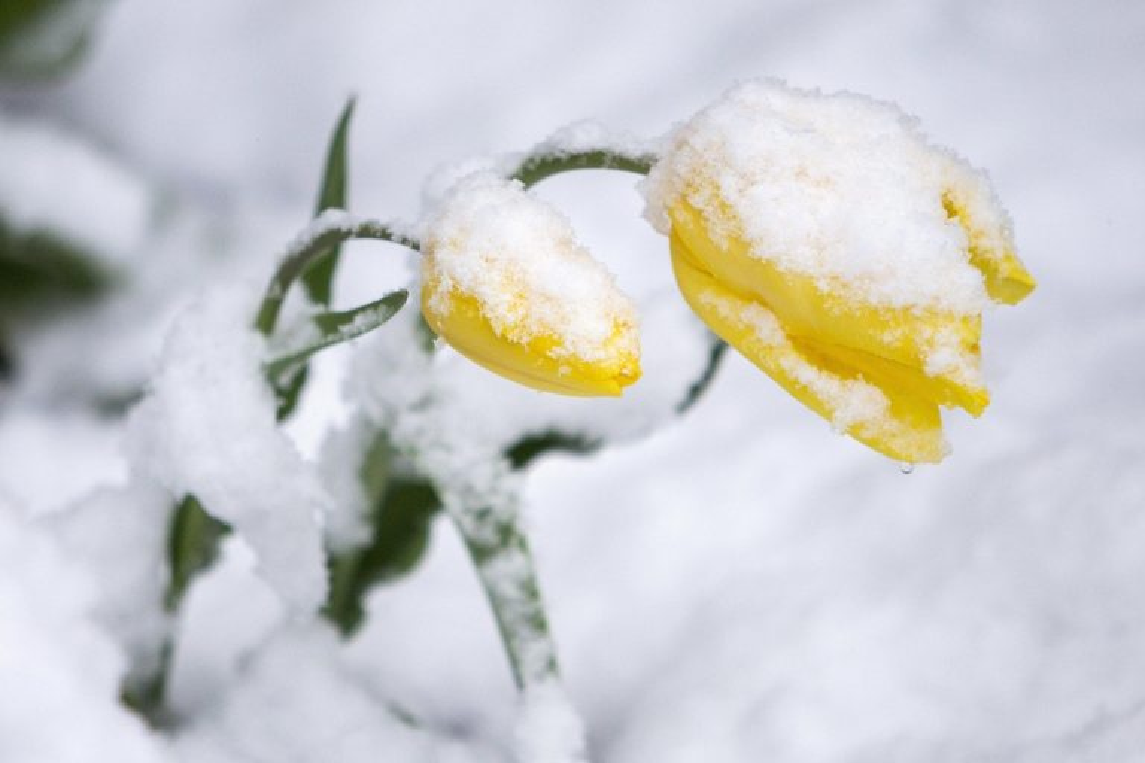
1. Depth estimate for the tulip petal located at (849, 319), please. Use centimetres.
Maybe 34.1 centimetres.
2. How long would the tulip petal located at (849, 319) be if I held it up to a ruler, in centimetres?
That's around 5.3 centimetres.
